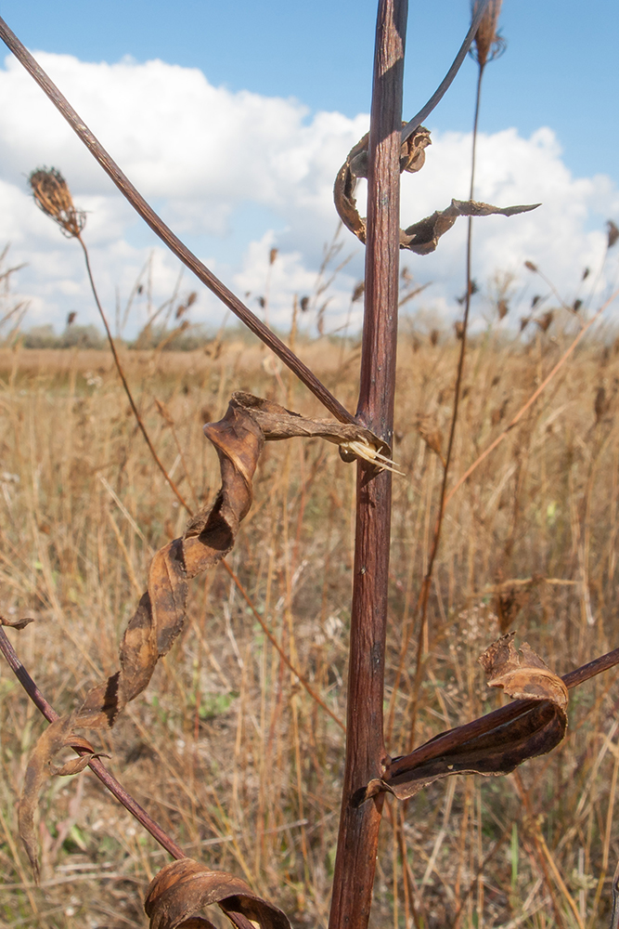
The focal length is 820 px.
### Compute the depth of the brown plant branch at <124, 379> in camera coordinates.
Close to 375 mm.

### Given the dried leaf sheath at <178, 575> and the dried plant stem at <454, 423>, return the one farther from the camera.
The dried plant stem sits farther back.

